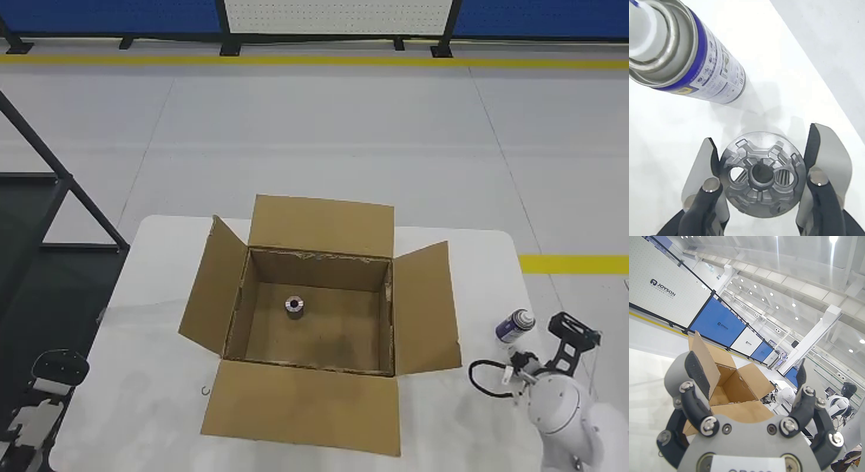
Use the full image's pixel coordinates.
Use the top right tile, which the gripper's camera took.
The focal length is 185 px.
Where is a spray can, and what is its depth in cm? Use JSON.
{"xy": [683, 51], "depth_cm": 7.9}
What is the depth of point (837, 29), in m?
0.701
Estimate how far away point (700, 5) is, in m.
0.174
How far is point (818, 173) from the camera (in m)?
0.084
